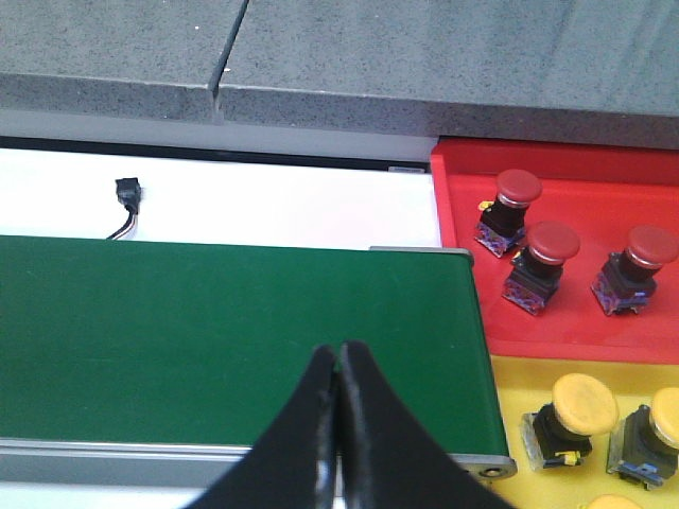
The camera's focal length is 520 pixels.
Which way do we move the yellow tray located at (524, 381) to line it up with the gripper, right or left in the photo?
Left
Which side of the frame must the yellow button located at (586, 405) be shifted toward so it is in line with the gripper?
Left
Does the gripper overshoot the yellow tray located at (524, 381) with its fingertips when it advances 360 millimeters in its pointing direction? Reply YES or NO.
YES
